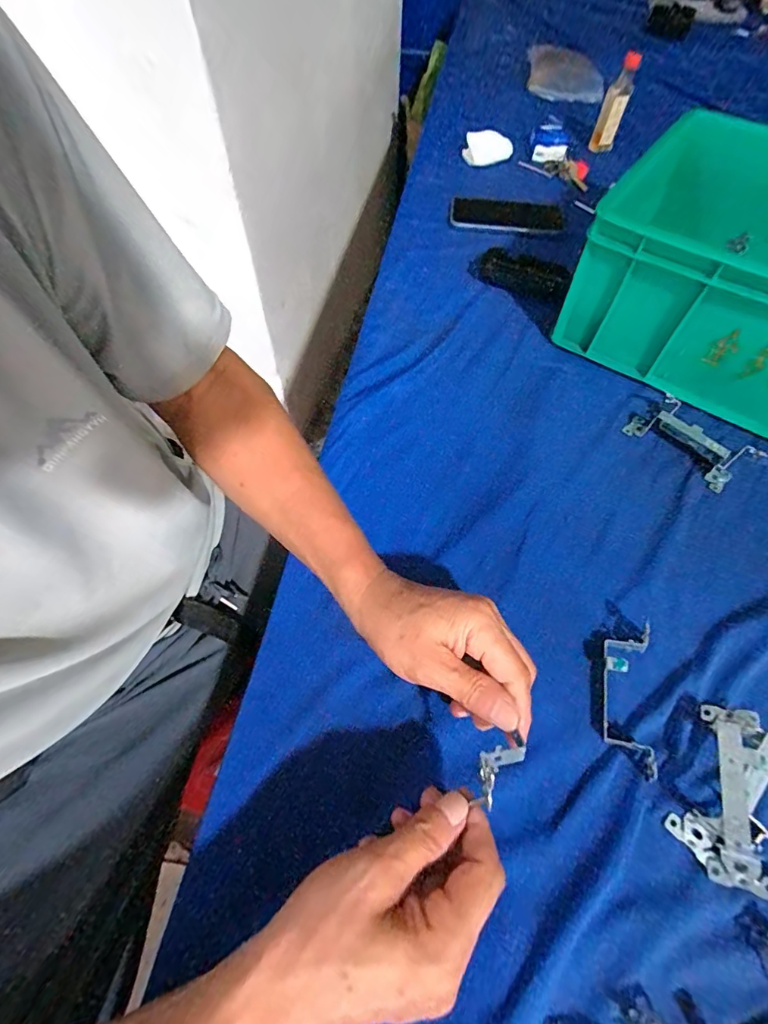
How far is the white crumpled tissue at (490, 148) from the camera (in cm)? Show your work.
Edge pixels: (462, 150), (513, 150)
True size ≈ 8.3 cm
Size in the image = 513 - 462 = 51 px
Focal length ≈ 450 px
Distance = focal length × true size / size in the image = 450 × 8.3 / 51 = 73.2 cm
